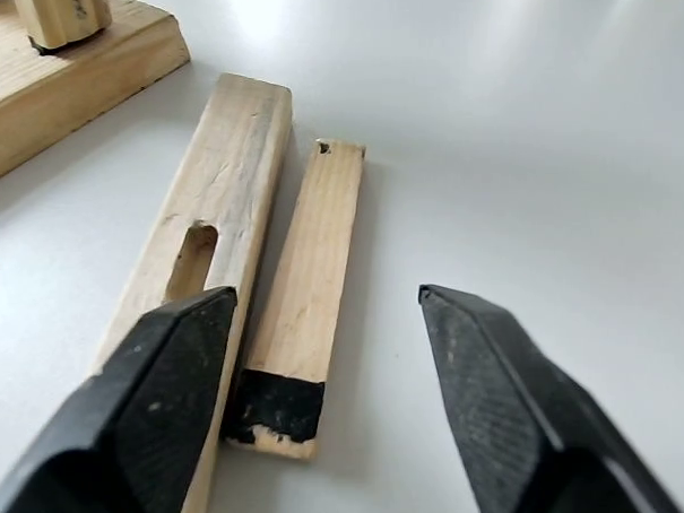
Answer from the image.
From the lens, the point at x=340, y=199 is about 5 inches away.
Seen from the camera, of the point at x=371, y=359 and the point at x=196, y=405 the further one is the point at x=371, y=359.
From where the picture was taken, the point at x=97, y=139 is about 6 inches away.
The picture puts the point at x=418, y=249 at a depth of 5 inches.
